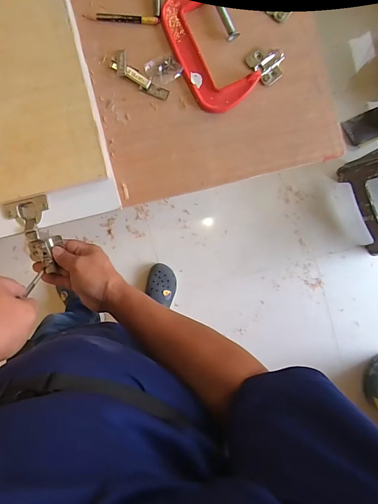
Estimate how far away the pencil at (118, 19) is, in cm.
46.1
